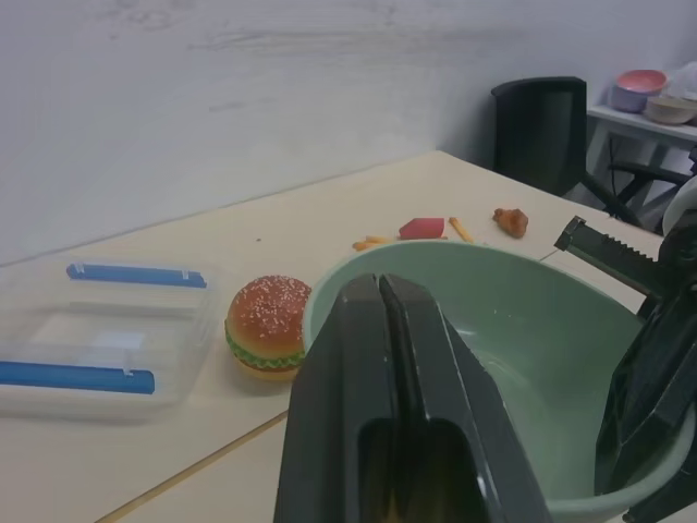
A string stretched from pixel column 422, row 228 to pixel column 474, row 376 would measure 22 in.
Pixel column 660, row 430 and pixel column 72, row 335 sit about 18 in from each other.
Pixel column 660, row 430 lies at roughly 5 in from the camera.
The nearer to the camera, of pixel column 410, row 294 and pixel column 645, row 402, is pixel column 410, row 294.
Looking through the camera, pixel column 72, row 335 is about 16 in away.
